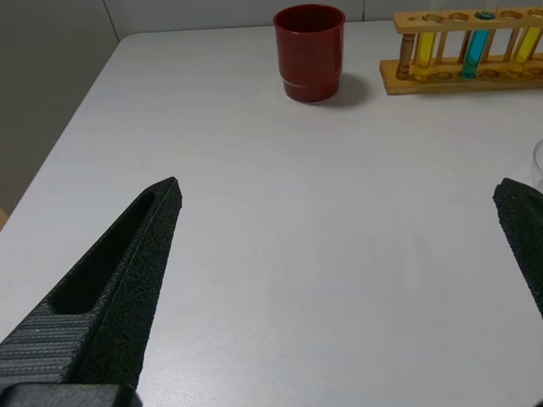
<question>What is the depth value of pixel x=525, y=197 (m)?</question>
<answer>I'd say 0.105 m.</answer>
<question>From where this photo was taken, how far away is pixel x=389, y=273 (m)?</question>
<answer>Its depth is about 0.320 m.</answer>
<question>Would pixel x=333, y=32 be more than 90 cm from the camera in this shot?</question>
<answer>no</answer>
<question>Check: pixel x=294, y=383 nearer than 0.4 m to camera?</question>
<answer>yes</answer>
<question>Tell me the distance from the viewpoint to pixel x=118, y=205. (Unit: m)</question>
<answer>Maybe 0.400 m.</answer>
